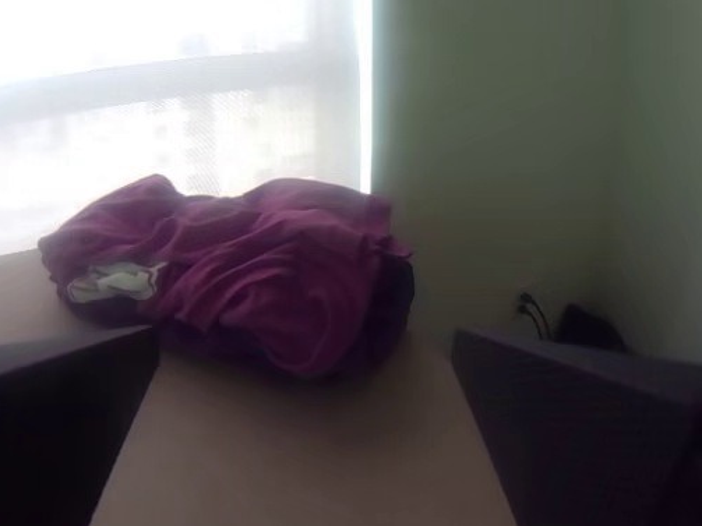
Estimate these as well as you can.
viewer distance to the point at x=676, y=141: 1097 mm
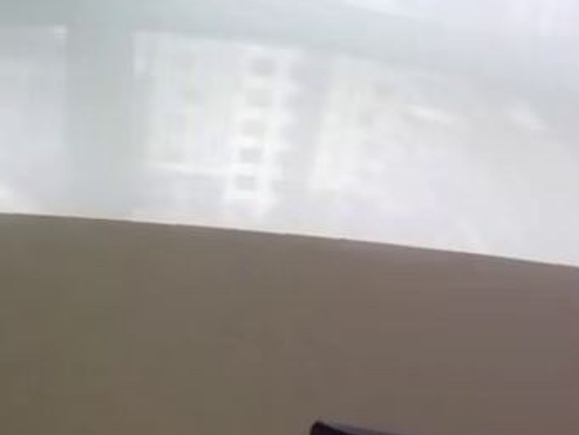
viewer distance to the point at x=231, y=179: 806 mm
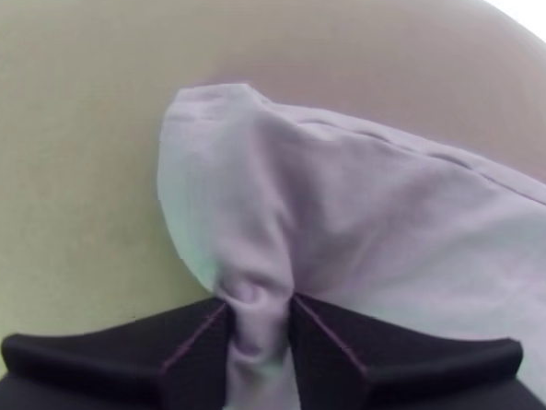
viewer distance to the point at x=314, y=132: 119 mm
